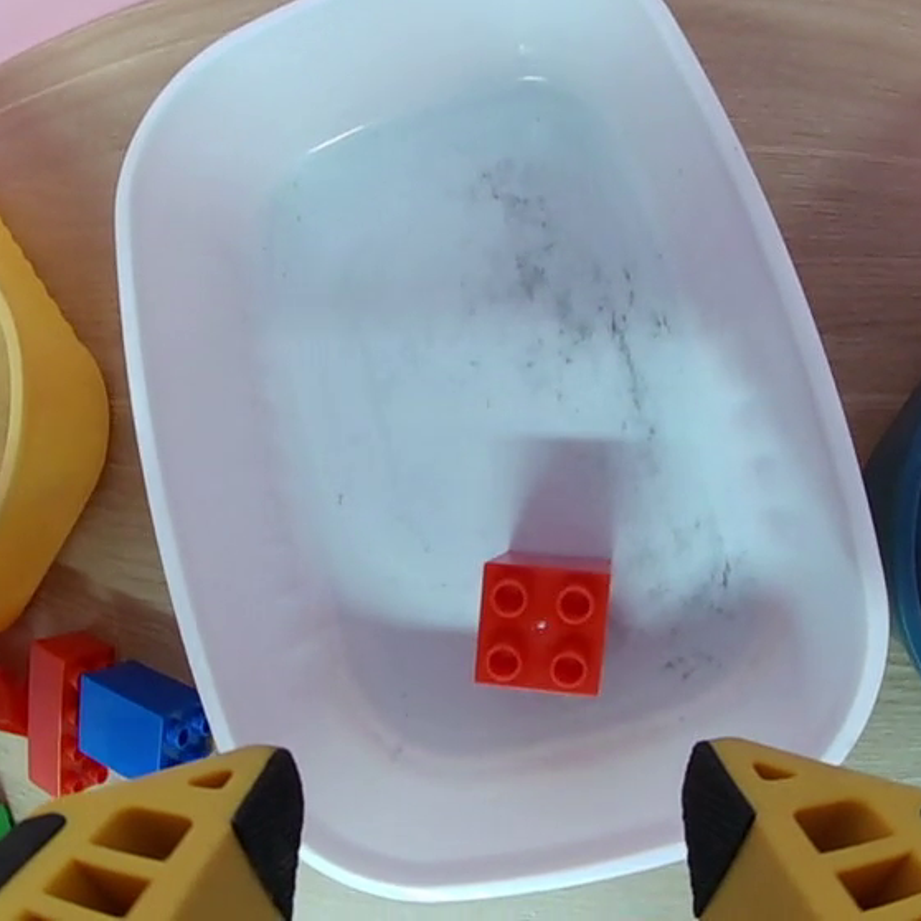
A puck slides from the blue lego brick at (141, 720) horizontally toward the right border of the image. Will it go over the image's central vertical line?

yes

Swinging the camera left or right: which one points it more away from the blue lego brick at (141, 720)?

right

